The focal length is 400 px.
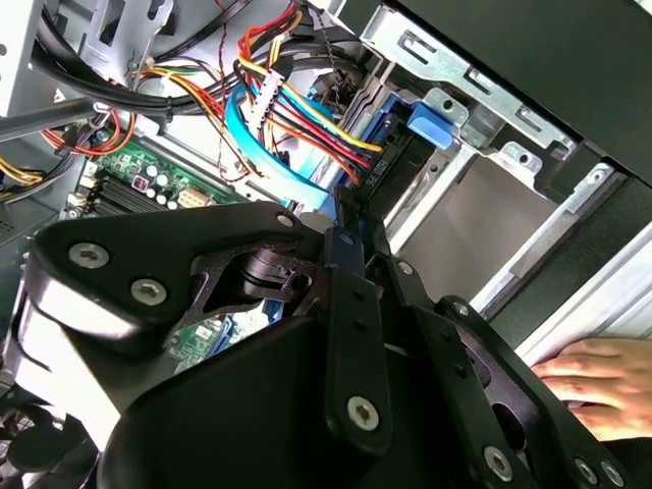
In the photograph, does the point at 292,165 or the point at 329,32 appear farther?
the point at 292,165

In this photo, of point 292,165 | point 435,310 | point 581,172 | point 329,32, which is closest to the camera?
point 435,310

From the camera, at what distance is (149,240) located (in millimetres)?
81

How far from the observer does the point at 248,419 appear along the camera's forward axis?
0.06 meters

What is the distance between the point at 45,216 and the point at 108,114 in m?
0.11

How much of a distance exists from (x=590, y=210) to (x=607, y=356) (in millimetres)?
286

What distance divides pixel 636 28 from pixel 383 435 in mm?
138

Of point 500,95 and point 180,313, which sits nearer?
point 180,313

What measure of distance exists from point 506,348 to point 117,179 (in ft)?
0.98

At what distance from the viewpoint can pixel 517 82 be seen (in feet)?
0.42

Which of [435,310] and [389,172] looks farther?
[389,172]

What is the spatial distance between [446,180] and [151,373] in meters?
0.13

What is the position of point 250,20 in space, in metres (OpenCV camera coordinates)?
(-0.051, -0.150, 0.271)

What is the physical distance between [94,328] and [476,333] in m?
0.09

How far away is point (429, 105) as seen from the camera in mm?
146

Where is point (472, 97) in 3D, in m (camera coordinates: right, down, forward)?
(0.049, -0.049, 0.134)

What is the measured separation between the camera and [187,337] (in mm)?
378

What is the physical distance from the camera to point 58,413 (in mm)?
340

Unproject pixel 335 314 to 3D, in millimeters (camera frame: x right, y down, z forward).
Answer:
(2, 15, 84)

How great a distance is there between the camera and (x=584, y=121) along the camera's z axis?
131 mm

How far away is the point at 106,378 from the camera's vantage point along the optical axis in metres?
0.07

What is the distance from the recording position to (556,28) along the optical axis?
120 millimetres

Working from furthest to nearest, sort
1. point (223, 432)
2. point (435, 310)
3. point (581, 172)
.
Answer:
point (581, 172)
point (435, 310)
point (223, 432)
